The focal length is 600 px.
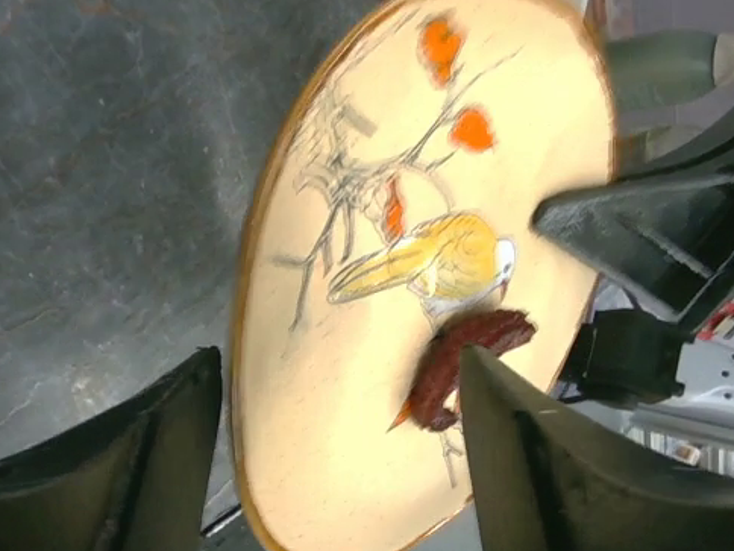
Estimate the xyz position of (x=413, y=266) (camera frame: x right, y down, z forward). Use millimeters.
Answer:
(15, -3, 198)

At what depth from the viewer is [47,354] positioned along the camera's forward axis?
28.2 centimetres

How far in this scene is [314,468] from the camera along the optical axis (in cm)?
17.8

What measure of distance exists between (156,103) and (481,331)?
212 mm

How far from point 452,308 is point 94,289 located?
0.611ft

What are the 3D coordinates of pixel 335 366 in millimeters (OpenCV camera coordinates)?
(-10, 28, 181)

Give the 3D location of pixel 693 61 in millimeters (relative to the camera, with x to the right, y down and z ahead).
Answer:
(290, -190, 535)

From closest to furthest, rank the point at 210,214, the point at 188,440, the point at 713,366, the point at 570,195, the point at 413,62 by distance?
1. the point at 188,440
2. the point at 413,62
3. the point at 570,195
4. the point at 210,214
5. the point at 713,366

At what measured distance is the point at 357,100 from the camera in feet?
0.492

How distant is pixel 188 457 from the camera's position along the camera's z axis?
4.13 inches

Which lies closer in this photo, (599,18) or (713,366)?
(713,366)

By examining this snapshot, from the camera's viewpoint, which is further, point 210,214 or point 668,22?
point 668,22

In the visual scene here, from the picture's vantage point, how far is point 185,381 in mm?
114

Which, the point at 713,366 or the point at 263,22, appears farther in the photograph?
the point at 713,366

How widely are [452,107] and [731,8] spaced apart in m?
0.567

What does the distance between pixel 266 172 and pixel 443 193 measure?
0.084 m

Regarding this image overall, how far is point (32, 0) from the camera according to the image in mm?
266

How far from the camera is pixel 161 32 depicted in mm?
313

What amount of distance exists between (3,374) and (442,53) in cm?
24.0

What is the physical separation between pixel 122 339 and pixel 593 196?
24.0 cm

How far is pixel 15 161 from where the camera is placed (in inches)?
10.45

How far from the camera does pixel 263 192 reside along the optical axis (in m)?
0.132

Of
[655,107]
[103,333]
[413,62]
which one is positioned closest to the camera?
[413,62]
